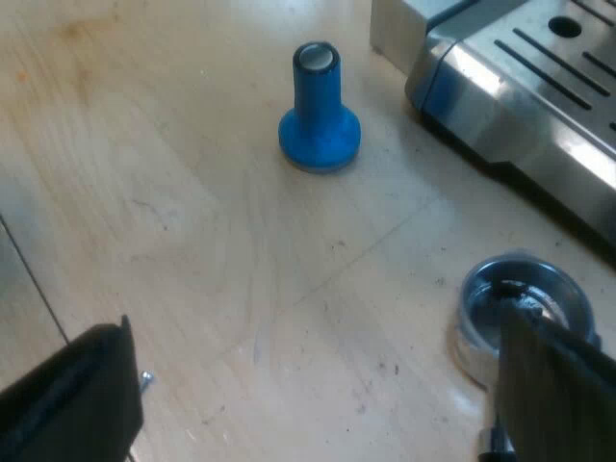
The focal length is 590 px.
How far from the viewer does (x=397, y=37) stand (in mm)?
384

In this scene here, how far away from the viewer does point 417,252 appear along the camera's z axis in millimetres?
326

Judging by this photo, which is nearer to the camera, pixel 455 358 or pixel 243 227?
pixel 455 358

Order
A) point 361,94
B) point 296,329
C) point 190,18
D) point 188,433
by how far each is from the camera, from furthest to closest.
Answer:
1. point 190,18
2. point 361,94
3. point 296,329
4. point 188,433

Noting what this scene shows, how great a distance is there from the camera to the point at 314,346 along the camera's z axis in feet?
0.98

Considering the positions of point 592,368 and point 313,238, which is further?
point 313,238

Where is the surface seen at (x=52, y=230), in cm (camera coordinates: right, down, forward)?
(-15.1, -0.6, 33.9)

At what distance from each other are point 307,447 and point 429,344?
3.11 inches

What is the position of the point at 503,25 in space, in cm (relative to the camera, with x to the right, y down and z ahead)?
(10.7, -12.3, 33.8)

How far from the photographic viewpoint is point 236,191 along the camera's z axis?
35.1cm

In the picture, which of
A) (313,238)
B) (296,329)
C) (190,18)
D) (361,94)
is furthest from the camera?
(190,18)

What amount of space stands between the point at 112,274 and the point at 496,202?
0.723 feet

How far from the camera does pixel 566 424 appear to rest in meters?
0.09

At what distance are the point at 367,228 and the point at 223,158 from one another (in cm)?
10.1

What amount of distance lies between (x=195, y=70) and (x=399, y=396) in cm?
25.8

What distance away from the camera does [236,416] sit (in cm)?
28.1

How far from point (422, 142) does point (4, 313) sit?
257 mm

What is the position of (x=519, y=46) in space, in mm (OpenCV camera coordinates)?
(112, -108, 328)

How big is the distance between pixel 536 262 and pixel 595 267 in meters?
0.06

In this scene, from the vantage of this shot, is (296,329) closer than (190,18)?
Yes

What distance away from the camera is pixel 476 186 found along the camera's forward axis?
34.9 centimetres

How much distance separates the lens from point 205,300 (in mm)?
313

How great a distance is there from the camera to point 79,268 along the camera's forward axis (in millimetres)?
325
